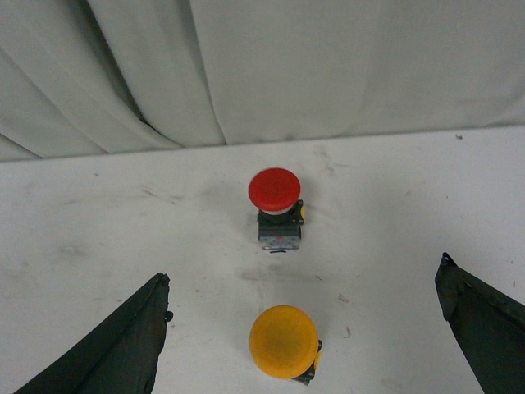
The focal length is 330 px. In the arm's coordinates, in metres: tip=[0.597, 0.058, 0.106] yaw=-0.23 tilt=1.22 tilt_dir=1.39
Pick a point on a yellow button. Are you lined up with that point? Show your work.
Yellow button: pixel (283, 336)
Going straight down, the gripper lands at: (298, 355)
Offset right in the image ≈ -0.007 m
Offset up in the image ≈ 0.010 m
Image right, in the arm's axes = (cos(yaw), sin(yaw)) = (cos(-0.23), sin(-0.23)) = (0.974, -0.228)
Image up, in the arm's axes = (-sin(yaw), cos(yaw)) = (0.228, 0.974)
Move = offset right × image right + offset up × image up = -0.007 × (0.974, -0.228) + 0.010 × (0.228, 0.974) = (-0.005, 0.011) m
Goal = tip + move = (0.597, 0.058) + (-0.005, 0.011) = (0.592, 0.069) m
Distance to move = √((-0.005)² + 0.011²) = 0.012 m
Lined up (within 0.02 m)? 0.012 < 0.02, so yes
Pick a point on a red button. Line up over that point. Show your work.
Red button: pixel (274, 190)
Going straight down, the gripper lands at: (298, 355)
Offset right in the image ≈ -0.011 m
Offset up in the image ≈ 0.109 m
Image right, in the arm's axes = (cos(yaw), sin(yaw)) = (cos(-0.23), sin(-0.23)) = (0.974, -0.228)
Image up, in the arm's axes = (-sin(yaw), cos(yaw)) = (0.228, 0.974)
Move = offset right × image right + offset up × image up = -0.011 × (0.974, -0.228) + 0.109 × (0.228, 0.974) = (0.014, 0.109) m
Goal = tip + move = (0.597, 0.058) + (0.014, 0.109) = (0.611, 0.167) m
Distance to move = √(0.014² + 0.109²) = 0.110 m
Lined up already (within 0.02 m)? 0.110 ≥ 0.02, so no
